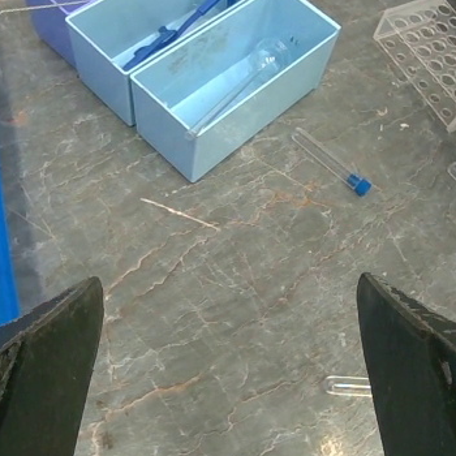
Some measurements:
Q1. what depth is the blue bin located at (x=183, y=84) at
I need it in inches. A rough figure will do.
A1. approx. 17 inches

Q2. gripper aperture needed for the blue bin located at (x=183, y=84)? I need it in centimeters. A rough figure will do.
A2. approx. 10 centimeters

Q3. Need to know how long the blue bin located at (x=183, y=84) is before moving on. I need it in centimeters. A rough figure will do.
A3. approx. 18 centimeters

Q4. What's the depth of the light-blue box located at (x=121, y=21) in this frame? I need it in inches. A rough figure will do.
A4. approx. 18 inches

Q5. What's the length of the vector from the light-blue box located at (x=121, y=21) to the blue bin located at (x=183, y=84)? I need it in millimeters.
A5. approx. 79 millimeters

